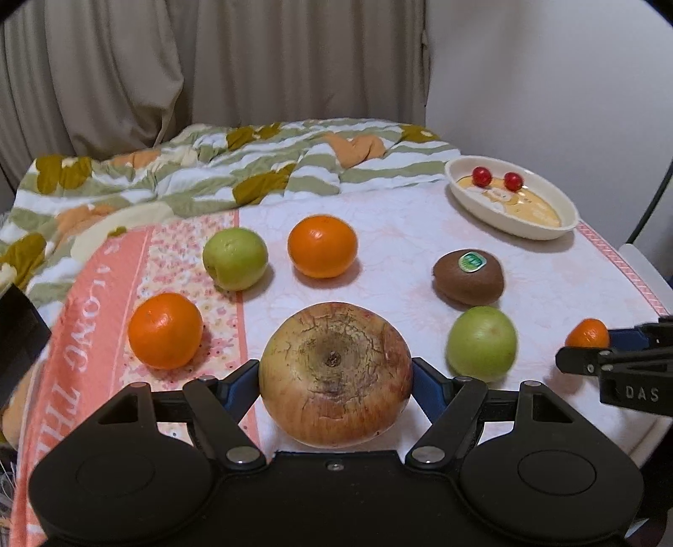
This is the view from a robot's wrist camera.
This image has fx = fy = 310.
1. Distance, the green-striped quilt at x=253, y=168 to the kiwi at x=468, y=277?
About 782 millimetres apart.
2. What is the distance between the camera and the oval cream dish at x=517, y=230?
Somewhere near 304 millimetres.
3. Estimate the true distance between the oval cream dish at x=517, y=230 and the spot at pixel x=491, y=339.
It's about 193 millimetres.
